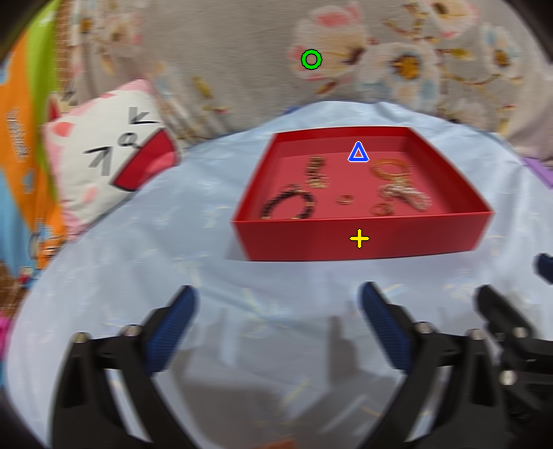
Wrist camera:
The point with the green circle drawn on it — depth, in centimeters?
Roughly 34.4 centimeters
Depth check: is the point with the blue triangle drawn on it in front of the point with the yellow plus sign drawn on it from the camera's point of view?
No
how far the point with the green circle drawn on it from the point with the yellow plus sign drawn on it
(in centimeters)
Roughly 40.3 centimeters
